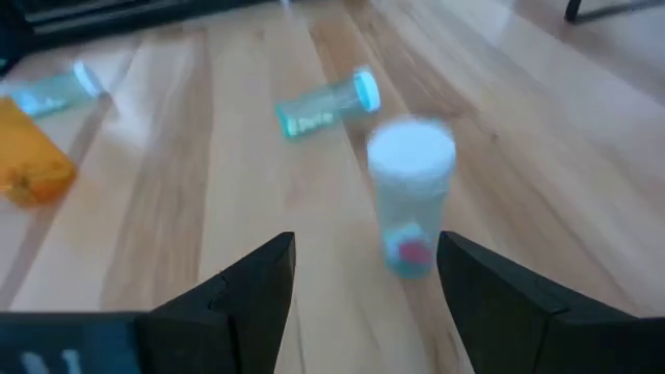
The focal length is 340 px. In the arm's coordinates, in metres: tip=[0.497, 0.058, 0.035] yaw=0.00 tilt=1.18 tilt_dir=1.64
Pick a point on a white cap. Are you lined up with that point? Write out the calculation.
White cap: at (411, 143)
Spot straight below the gripper: (380, 302)
Gap right in the image ≈ 0.017 m
Gap up in the image ≈ 0.022 m
Image right, in the arm's axes = (cos(yaw), sin(yaw)) = (cos(0.00), sin(0.00)) = (1.000, 0.000)
Image up, in the arm's axes = (-sin(yaw), cos(yaw)) = (0.000, 1.000)
Move = gap right * image right + gap up * image up = 0.017 * (1.000, 0.000) + 0.022 * (0.000, 1.000) = (0.017, 0.022) m
Goal = tip + move = (0.497, 0.058) + (0.017, 0.022) = (0.514, 0.080) m
Length of the move = sqrt(0.017^2 + 0.022^2) = 0.028 m
Lined up (within 0.02 m)? 0.028 >= 0.02, so no
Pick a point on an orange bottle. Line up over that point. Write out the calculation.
Orange bottle: at (37, 170)
Spot straight below the gripper: (380, 302)
Gap right in the image ≈ -0.193 m
Gap up in the image ≈ 0.084 m
Image right, in the arm's axes = (cos(yaw), sin(yaw)) = (cos(0.00), sin(0.00)) = (1.000, 0.000)
Image up, in the arm's axes = (-sin(yaw), cos(yaw)) = (0.000, 1.000)
Move = gap right * image right + gap up * image up = -0.193 * (1.000, 0.000) + 0.084 * (0.000, 1.000) = (-0.193, 0.084) m
Goal = tip + move = (0.497, 0.058) + (-0.193, 0.084) = (0.304, 0.142) m
Length of the move = sqrt((-0.193)^2 + 0.084^2) = 0.210 m
Lined up to begin with (within 0.02 m)? 0.210 >= 0.02, so no
